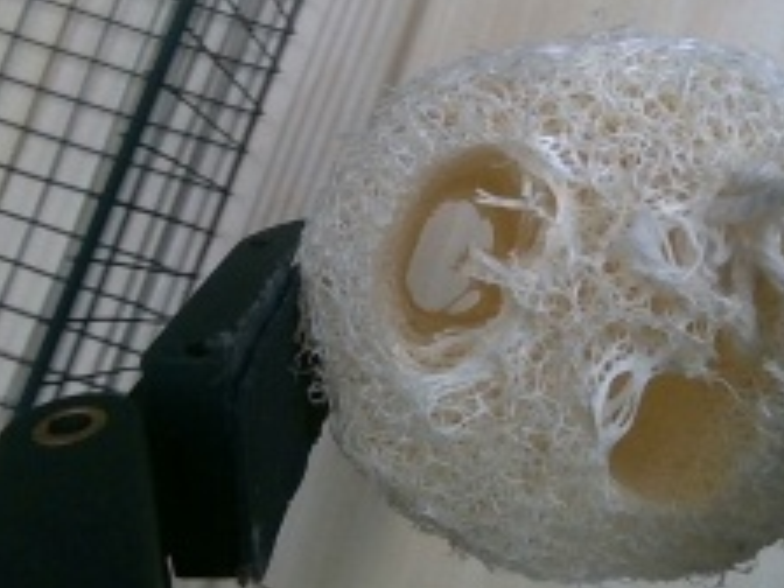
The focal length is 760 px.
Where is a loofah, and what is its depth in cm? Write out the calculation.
Position in the image: (593, 337)
Endpoints: (577, 580), (598, 38)
Span in pixels = √((598 − 577)² + (580 − 38)²) = 542 px
Actual span ≈ 5.7 cm
Distance = focal length × actual span / span in pixels = 760 × 5.7 / 542 = 8.0 cm
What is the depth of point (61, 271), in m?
0.22
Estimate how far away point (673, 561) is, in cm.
8.0
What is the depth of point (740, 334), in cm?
7.8
